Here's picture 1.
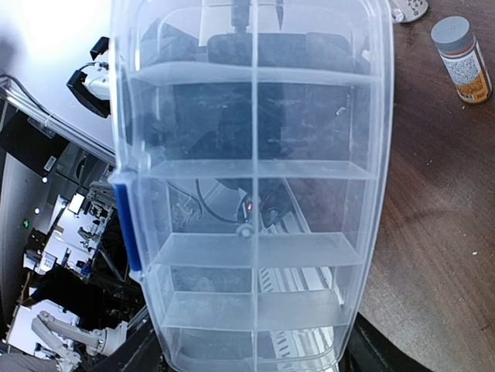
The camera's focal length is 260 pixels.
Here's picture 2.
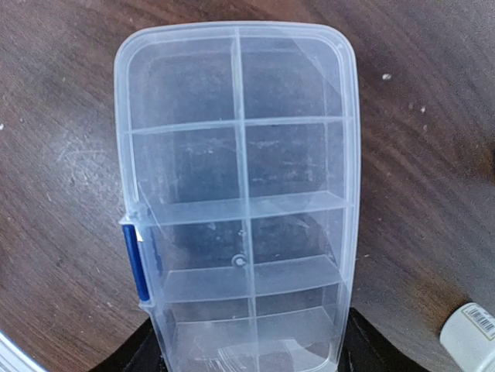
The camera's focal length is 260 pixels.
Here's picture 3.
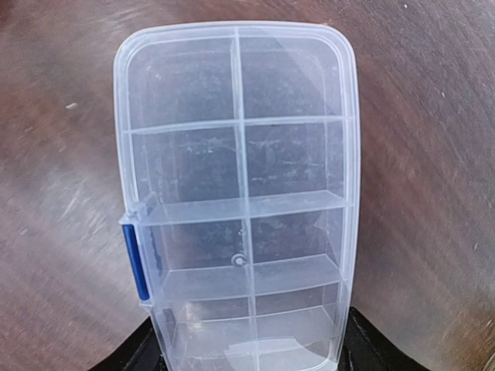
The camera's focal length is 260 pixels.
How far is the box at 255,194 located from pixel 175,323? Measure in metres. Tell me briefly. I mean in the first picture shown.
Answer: roughly 0.052 meters
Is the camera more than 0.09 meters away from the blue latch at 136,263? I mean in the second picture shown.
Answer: Nope.
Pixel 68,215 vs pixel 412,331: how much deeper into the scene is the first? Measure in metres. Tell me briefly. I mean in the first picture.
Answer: The gap is 3.151 meters.
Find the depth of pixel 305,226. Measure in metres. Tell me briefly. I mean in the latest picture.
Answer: Looks like 0.086 meters.
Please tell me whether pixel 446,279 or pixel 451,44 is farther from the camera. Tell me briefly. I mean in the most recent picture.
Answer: Pixel 446,279 is the farther one.
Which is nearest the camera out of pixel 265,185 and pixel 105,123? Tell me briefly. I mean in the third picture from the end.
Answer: Closer: pixel 265,185
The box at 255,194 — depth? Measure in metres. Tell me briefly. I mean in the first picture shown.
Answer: It's 0.072 meters away.
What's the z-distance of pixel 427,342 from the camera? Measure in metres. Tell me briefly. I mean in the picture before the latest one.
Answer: It's roughly 0.115 meters from the lens.
